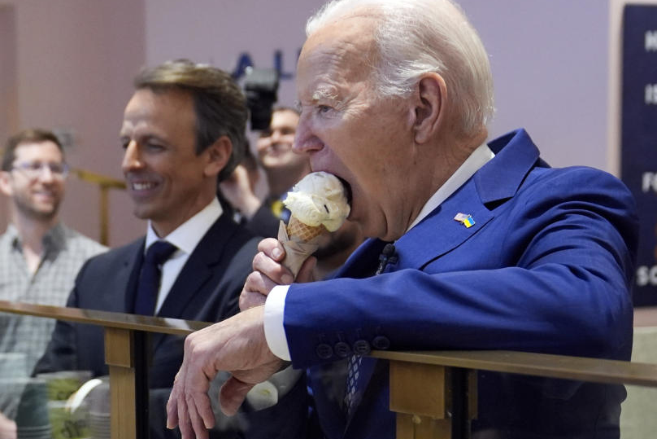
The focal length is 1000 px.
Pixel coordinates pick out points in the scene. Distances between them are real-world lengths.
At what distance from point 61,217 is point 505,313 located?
5.37 metres

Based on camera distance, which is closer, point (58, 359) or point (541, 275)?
point (541, 275)

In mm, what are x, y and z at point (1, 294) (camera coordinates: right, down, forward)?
(-1263, 289, 3874)

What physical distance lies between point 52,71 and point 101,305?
4066 millimetres

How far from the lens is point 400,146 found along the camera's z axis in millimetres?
1507

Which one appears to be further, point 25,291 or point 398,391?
point 25,291

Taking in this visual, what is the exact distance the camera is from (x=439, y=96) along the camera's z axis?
1.50m

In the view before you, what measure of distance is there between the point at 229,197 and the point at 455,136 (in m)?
2.34

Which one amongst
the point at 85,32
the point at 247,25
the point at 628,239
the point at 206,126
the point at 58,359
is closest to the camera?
the point at 628,239

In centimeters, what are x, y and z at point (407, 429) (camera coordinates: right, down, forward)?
(9, 24, 114)

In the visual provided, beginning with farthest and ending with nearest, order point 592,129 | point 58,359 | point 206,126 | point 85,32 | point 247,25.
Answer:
point 85,32, point 247,25, point 592,129, point 206,126, point 58,359

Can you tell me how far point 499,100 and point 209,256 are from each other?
1806 millimetres

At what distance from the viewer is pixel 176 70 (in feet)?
8.46

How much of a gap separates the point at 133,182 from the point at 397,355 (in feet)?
5.03

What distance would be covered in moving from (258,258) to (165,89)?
3.99ft

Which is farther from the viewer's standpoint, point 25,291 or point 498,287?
point 25,291

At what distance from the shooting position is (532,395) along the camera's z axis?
1.03 m

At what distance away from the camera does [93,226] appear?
618 centimetres

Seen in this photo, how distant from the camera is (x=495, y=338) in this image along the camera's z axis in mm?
1096

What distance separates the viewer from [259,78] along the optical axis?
3109mm

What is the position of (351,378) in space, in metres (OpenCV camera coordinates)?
(0.03, 0.20, 1.24)

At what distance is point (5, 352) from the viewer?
1.94 metres

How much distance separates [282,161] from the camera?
3.84 metres
